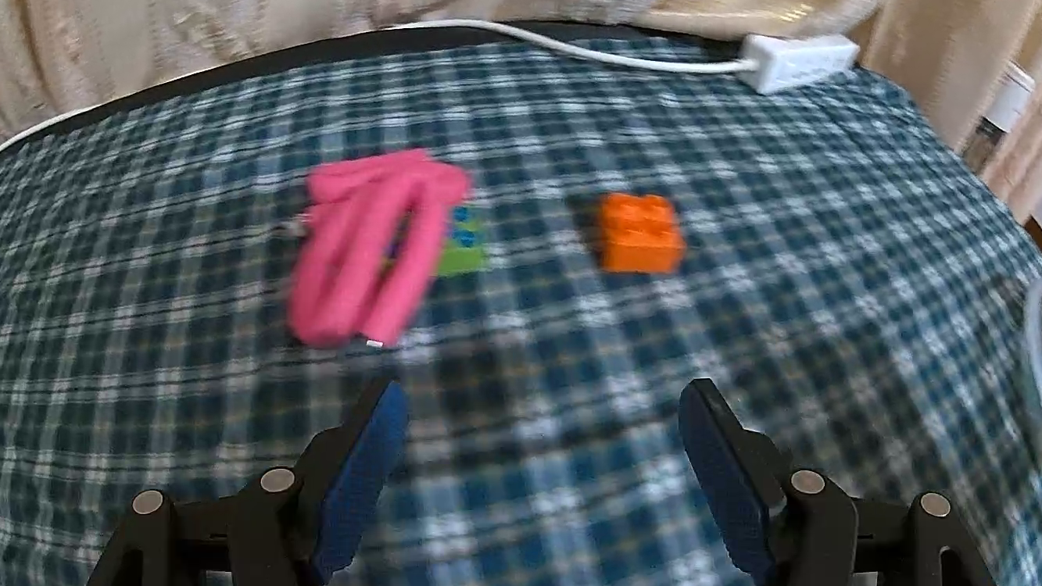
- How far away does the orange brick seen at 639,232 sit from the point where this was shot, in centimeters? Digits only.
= 20.9
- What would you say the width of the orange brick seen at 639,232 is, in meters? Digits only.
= 0.036
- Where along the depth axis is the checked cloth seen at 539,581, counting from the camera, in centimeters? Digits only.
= 12.9
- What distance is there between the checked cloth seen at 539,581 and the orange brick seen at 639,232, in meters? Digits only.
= 0.147
